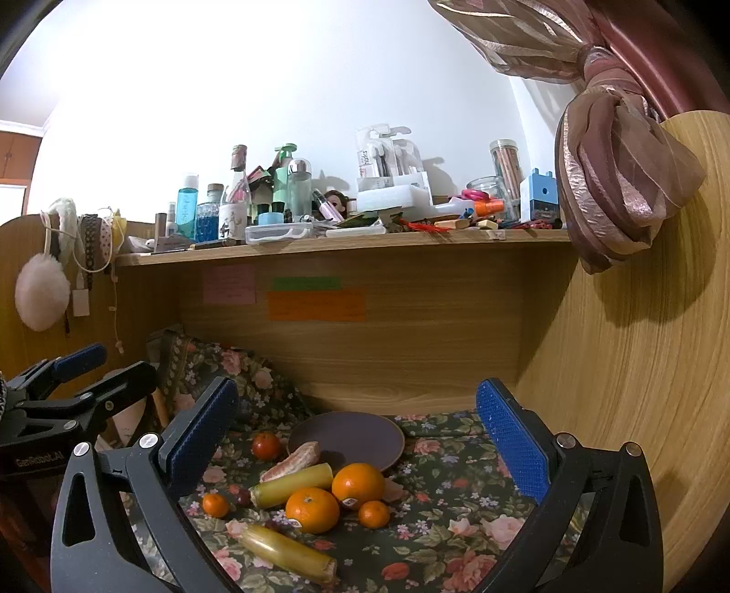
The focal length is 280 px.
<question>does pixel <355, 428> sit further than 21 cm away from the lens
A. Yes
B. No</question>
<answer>A.</answer>
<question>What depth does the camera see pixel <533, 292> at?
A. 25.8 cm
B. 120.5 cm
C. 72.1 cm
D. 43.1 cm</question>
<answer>D.</answer>
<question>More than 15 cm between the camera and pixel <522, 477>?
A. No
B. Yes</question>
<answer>A.</answer>
